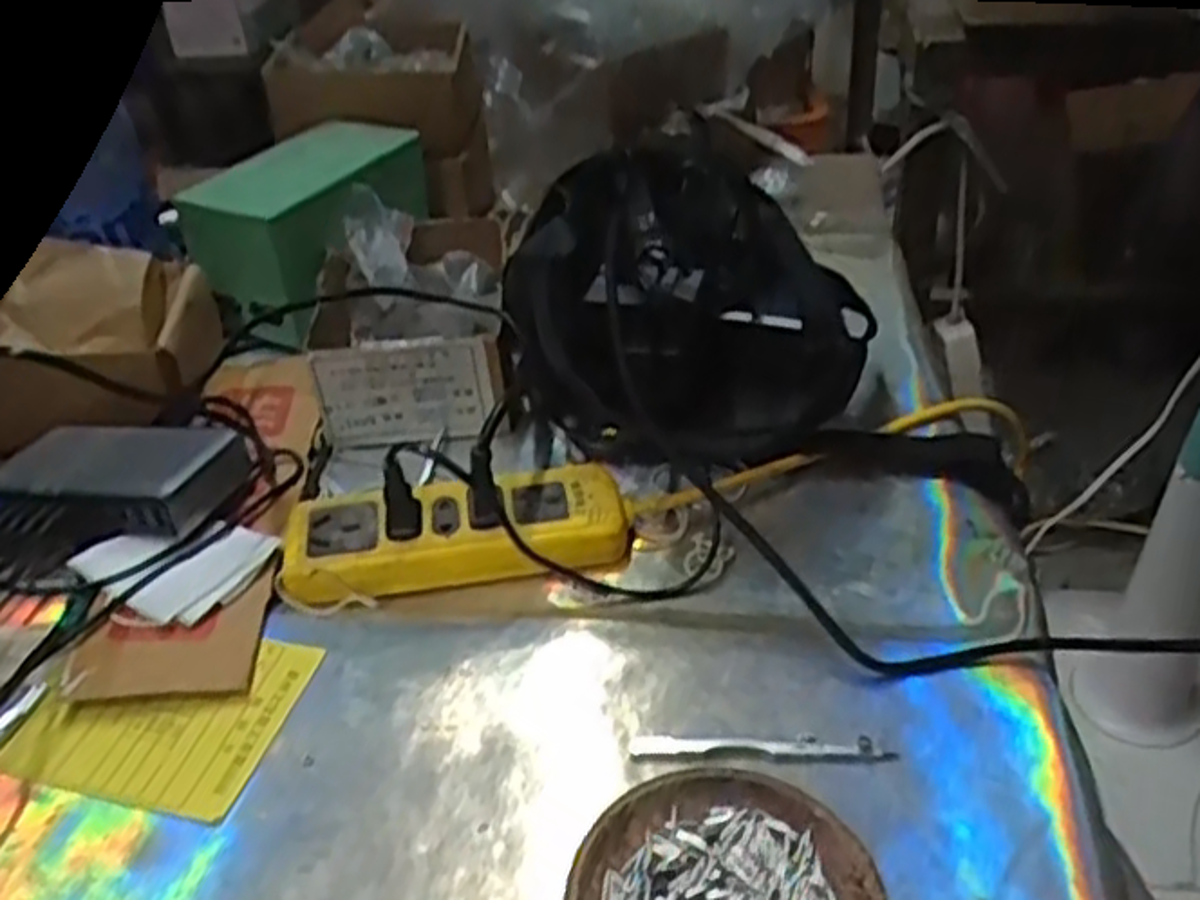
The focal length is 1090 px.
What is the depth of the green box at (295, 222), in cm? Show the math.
Edges: (189, 258), (421, 145)
Actual size parallel to the image plane ≈ 18.2 cm
Size in pixels = √((421 - 189)² + (258 - 145)²) = 258 px
Distance = focal length · actual size / size in pixels = 1090 · 18.2 / 258 = 76.9 cm
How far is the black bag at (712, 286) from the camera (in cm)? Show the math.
Edges: (503, 305), (869, 307)
Actual size parallel to the image plane ≈ 22.3 cm
Size in pixels = √((869 - 503)² + (307 - 305)²) = 366 px
Distance = focal length · actual size / size in pixels = 1090 · 22.3 / 366 = 66.4 cm
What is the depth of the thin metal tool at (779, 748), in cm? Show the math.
Edges: (628, 751), (898, 753)
Actual size parallel to the image plane ≈ 11.4 cm
Size in pixels = √((898 - 628)² + (753 - 751)²) = 270 px
Distance = focal length · actual size / size in pixels = 1090 · 11.4 / 270 = 46.0 cm
